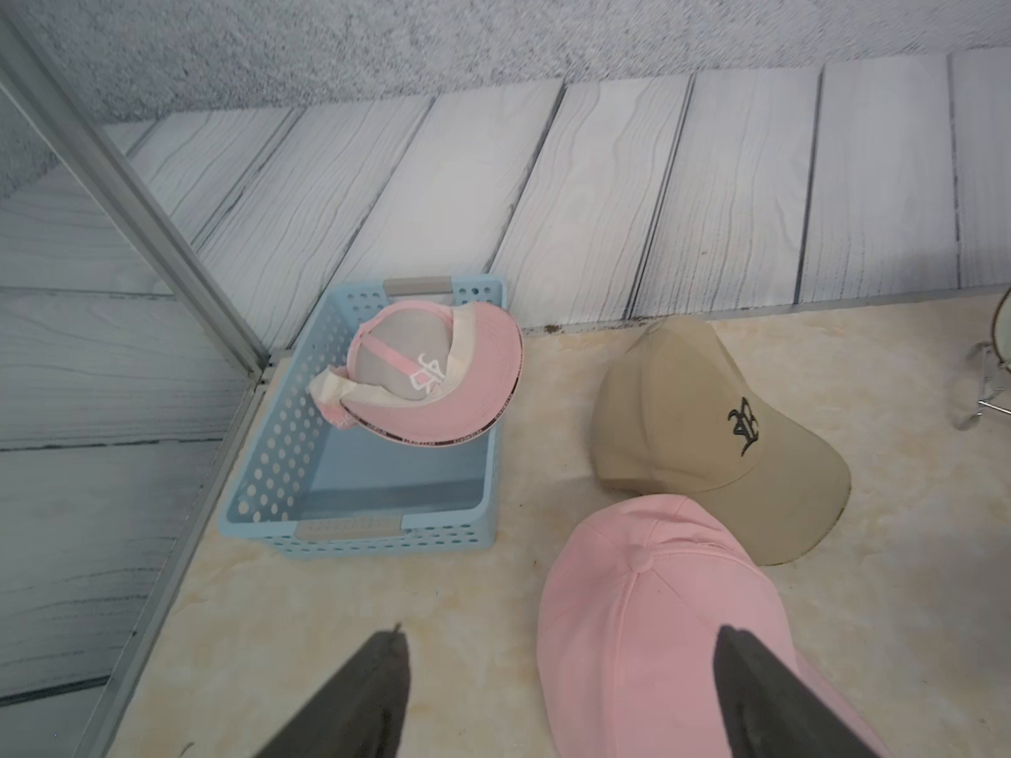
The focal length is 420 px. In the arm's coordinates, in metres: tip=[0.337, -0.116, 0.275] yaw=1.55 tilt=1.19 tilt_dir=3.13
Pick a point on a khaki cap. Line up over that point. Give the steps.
Khaki cap: at (714, 427)
Going straight down, the gripper lands at: (555, 748)
Gap right in the image: about 0.137 m
Gap up in the image: about 0.197 m
Image right, in the arm's axes = (cos(yaw), sin(yaw)) = (cos(1.55), sin(1.55)) = (0.021, 1.000)
Image up, in the arm's axes = (-sin(yaw), cos(yaw)) = (-1.000, 0.021)
Move = gap right * image right + gap up * image up = 0.137 * (0.021, 1.000) + 0.197 * (-1.000, 0.021) = (-0.194, 0.141) m
Goal = tip + move = (0.337, -0.116) + (-0.194, 0.141) = (0.143, 0.025) m
Length of the move = sqrt((-0.194)^2 + 0.141^2) = 0.240 m
Already lined up (within 0.02 m)? 0.240 >= 0.02, so no
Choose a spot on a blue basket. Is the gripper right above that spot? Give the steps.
Blue basket: at (354, 524)
Going straight down, the gripper lands at: (555, 748)
Gap right in the image: about -0.154 m
Gap up in the image: about 0.125 m
Image right, in the arm's axes = (cos(yaw), sin(yaw)) = (cos(1.55), sin(1.55)) = (0.021, 1.000)
Image up, in the arm's axes = (-sin(yaw), cos(yaw)) = (-1.000, 0.021)
Move = gap right * image right + gap up * image up = -0.154 * (0.021, 1.000) + 0.125 * (-1.000, 0.021) = (-0.128, -0.151) m
Goal = tip + move = (0.337, -0.116) + (-0.128, -0.151) = (0.209, -0.267) m
Length of the move = sqrt((-0.128)^2 + (-0.151)^2) = 0.198 m
Lined up (within 0.02 m)? 0.198 >= 0.02, so no
